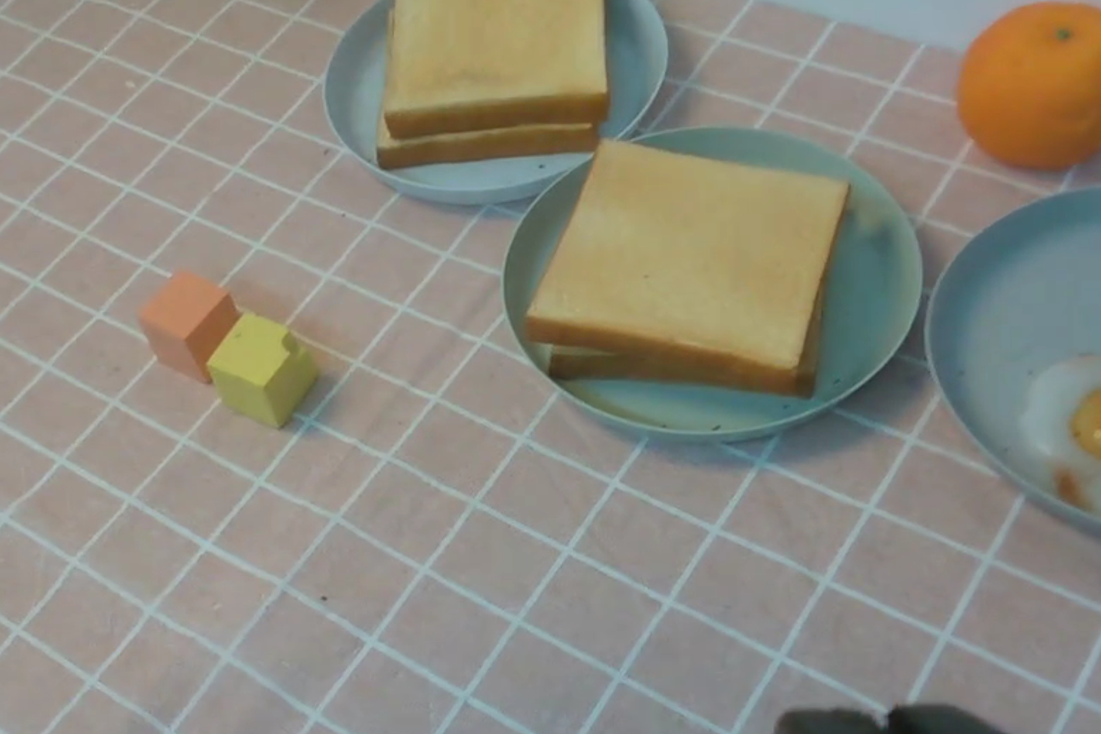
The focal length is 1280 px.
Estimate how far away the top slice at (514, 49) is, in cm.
64.6
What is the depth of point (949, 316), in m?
0.572
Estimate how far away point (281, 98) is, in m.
0.753
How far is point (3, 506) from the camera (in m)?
0.623
